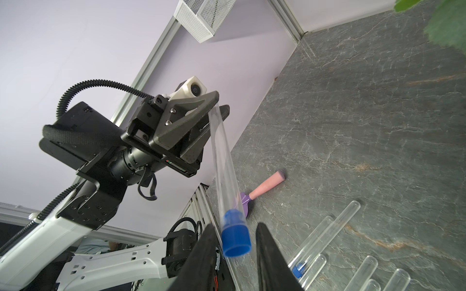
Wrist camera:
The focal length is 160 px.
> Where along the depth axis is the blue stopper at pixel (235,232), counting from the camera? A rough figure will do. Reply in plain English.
It's 8 centimetres away.
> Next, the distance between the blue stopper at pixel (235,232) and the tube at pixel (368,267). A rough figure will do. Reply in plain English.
27 centimetres or so.
